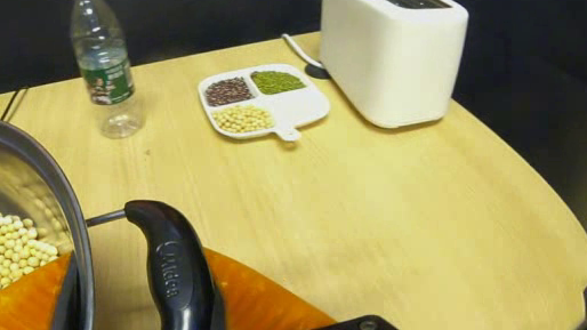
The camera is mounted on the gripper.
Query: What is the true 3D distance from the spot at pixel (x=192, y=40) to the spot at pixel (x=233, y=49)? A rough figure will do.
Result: Approximately 10 cm
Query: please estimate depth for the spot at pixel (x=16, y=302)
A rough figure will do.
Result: Approximately 8 cm
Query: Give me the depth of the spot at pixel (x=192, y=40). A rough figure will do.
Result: Approximately 63 cm
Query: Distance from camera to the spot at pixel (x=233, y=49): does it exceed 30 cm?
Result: Yes
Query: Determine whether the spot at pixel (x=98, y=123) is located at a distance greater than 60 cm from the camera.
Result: No
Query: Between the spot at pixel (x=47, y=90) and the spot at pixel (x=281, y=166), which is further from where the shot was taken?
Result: The spot at pixel (x=47, y=90)
